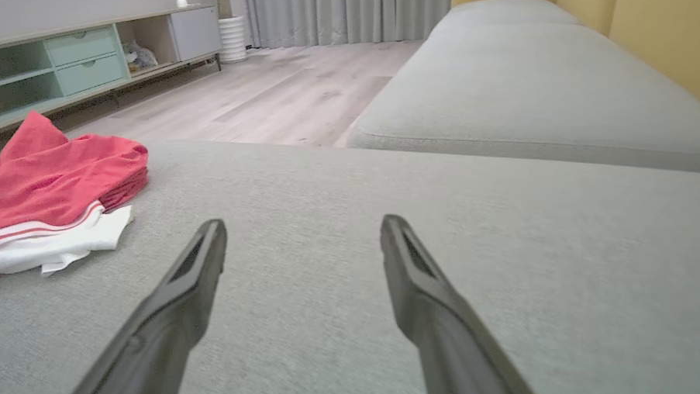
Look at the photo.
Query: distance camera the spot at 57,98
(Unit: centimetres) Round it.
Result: 185
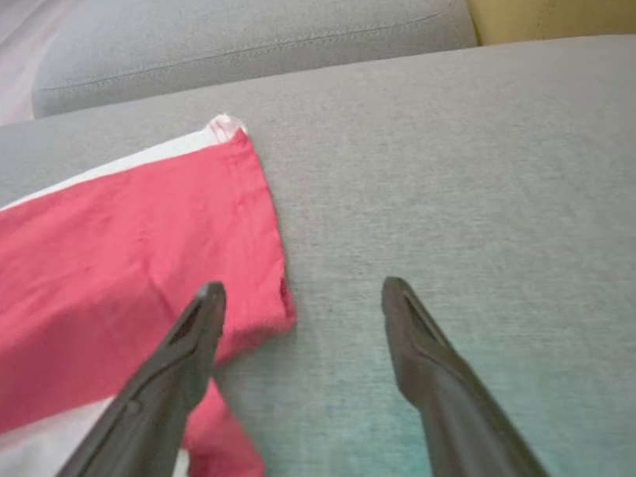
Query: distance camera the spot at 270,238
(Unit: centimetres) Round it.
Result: 17
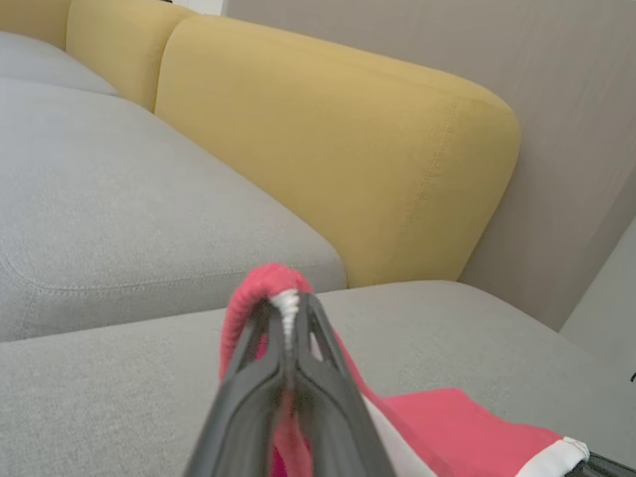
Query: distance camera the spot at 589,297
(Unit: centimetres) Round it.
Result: 107
